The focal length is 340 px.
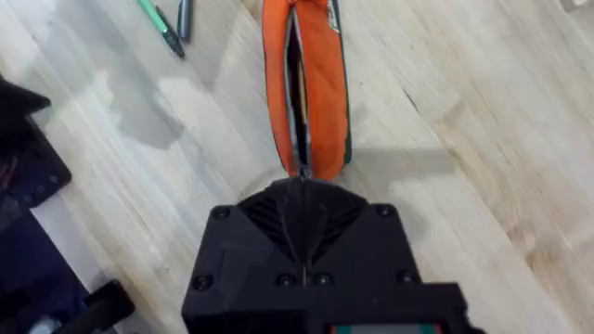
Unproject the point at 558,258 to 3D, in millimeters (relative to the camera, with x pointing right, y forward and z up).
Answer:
(285, 376, -107)

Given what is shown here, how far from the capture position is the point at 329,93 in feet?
1.019

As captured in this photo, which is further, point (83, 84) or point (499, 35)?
point (83, 84)

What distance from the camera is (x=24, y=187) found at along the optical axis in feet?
1.324

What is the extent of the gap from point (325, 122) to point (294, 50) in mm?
68

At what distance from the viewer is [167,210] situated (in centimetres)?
40.5

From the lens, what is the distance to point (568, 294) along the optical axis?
37.7cm

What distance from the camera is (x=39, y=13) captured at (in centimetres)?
40.5

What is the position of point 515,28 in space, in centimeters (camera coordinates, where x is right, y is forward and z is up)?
(23.3, 36.9, 14.6)

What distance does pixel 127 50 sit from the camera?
1.312ft

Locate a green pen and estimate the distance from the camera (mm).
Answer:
[160,27], 387 mm

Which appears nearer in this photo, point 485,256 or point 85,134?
point 485,256

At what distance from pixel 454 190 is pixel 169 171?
0.329m

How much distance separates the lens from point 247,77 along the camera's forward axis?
391 mm

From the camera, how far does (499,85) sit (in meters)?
0.372

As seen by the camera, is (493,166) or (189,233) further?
(189,233)

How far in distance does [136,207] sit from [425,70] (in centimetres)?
37.1

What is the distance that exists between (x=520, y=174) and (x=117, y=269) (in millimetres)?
481
